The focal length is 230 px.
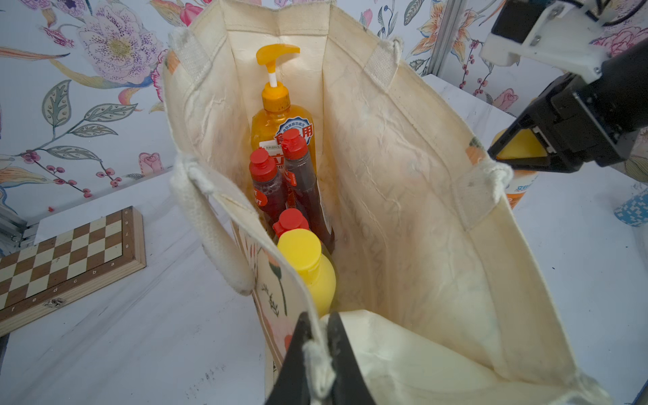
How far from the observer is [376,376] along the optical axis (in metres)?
0.11

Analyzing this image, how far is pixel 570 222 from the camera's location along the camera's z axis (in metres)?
0.41

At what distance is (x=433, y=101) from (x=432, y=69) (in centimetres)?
77.9

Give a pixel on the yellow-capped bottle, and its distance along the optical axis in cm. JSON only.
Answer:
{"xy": [304, 259], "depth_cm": 13.6}

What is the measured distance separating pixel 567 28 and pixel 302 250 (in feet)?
0.85

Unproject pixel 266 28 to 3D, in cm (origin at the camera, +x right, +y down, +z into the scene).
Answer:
(-6.1, -17.8, 25.5)

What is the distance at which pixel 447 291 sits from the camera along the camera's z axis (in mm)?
151

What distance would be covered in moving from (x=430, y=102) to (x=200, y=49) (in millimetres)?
205

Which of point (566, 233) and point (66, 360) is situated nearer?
point (66, 360)

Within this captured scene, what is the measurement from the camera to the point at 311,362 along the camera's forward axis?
67 mm

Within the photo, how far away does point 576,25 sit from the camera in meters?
0.17

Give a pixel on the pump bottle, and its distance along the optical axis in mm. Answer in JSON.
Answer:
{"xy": [277, 115], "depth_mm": 290}

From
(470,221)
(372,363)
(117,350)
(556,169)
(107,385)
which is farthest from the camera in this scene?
(117,350)

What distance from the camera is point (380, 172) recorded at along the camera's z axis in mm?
234

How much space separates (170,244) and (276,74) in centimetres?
34.5

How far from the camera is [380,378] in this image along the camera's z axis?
11.3 cm

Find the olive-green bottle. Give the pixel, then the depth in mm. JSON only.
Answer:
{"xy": [290, 221], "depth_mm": 198}

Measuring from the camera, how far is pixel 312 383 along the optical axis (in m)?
0.06

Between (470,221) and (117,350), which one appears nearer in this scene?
(470,221)

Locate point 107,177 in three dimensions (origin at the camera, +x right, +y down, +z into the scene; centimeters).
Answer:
(-48.3, -4.2, 51.3)
